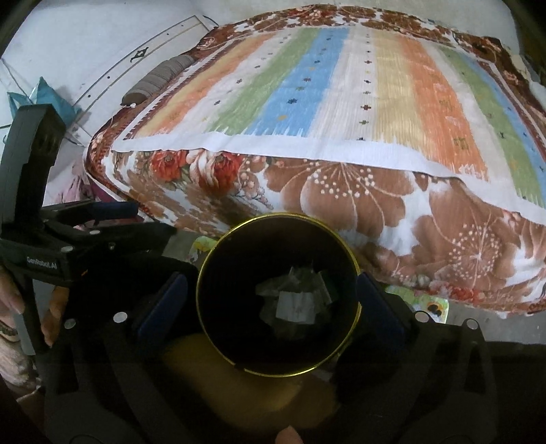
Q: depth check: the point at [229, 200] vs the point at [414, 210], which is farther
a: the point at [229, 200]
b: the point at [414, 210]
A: a: the point at [229, 200]
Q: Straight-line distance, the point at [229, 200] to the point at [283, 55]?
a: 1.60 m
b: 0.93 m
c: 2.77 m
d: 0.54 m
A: d: 0.54 m
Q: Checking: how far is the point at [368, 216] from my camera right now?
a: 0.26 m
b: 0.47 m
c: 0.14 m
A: a: 0.26 m
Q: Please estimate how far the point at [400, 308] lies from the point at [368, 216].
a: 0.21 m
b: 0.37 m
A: a: 0.21 m
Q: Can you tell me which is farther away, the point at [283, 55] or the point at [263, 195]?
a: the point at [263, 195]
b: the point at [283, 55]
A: b: the point at [283, 55]
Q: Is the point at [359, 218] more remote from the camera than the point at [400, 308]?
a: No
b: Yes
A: b: Yes
